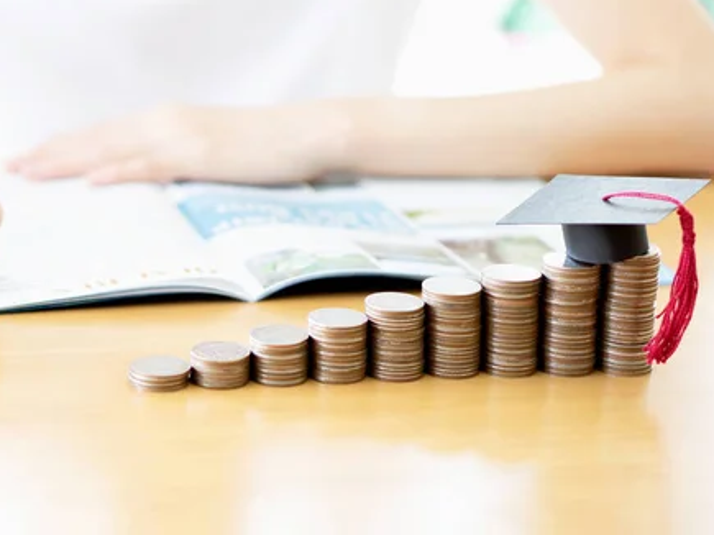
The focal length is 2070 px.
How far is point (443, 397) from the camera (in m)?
0.768
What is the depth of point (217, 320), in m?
0.847
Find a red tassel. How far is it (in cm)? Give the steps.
Location: (678, 286)
Edges: (672, 197), (673, 353)
Apparent size = sqrt((673 - 672)**2 + (353 - 197)**2) = 156 px
Physical size ~ 6.0 cm
Depth = focal length * physical size / apparent size = 2070 * 6.0 / 156 = 79.6 cm
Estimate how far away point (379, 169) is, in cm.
108.8
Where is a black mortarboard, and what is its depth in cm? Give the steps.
Location: (603, 215)
Edges: (498, 224), (703, 187)
Apparent size = sqrt((703 - 498)**2 + (224 - 187)**2) = 208 px
Physical size ~ 7.8 cm
Depth = focal length * physical size / apparent size = 2070 * 7.8 / 208 = 77.6 cm
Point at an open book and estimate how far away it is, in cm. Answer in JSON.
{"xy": [171, 250], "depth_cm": 91.8}
